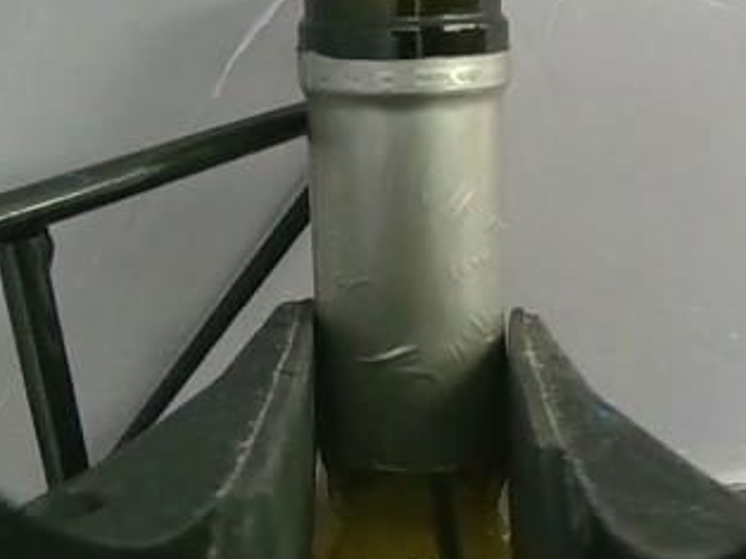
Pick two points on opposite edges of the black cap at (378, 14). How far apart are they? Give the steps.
Real size: about 2.4 cm
Edge pixels: (305, 14), (502, 14)
Size in the image = 502 - 305 = 197 px
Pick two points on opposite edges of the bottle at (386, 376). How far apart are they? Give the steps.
Real size: about 2.5 cm
Edge pixels: (317, 377), (504, 376)
Size in the image = sqrt((504 - 317)^2 + (377 - 376)^2) = 187 px
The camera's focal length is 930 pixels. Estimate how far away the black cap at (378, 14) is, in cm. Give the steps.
Distance from the camera = focal length * real size / size in the image = 930 * 2.4 / 197 = 11.3 cm
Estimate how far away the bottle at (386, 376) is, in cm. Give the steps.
Distance from the camera = focal length * real size / size in the image = 930 * 2.5 / 187 = 12.4 cm
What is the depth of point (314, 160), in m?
0.118
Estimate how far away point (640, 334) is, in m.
0.310
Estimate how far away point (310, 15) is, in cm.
11.3
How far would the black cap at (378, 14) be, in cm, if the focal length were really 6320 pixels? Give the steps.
Distance from the camera = focal length * real size / size in the image = 6320 * 2.4 / 197 = 77.0 cm
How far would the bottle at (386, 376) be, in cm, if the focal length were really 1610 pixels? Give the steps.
Distance from the camera = focal length * real size / size in the image = 1610 * 2.5 / 187 = 21.5 cm
